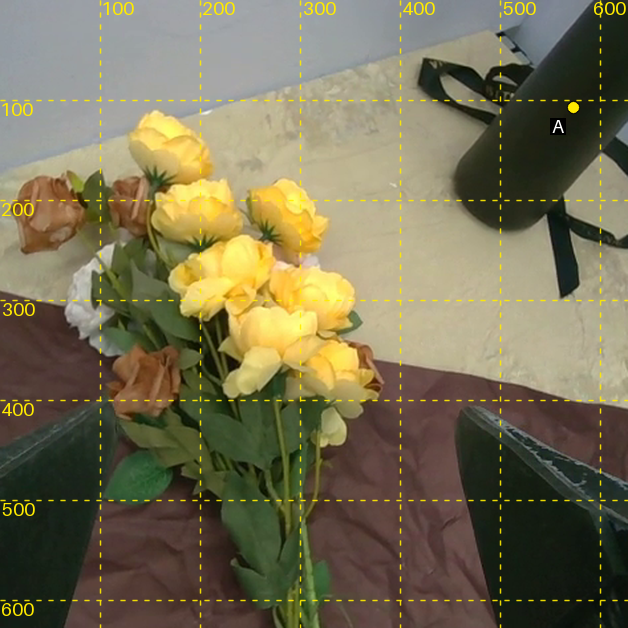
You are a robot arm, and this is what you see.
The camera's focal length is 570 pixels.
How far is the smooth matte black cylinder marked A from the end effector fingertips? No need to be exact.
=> 0.41 meters
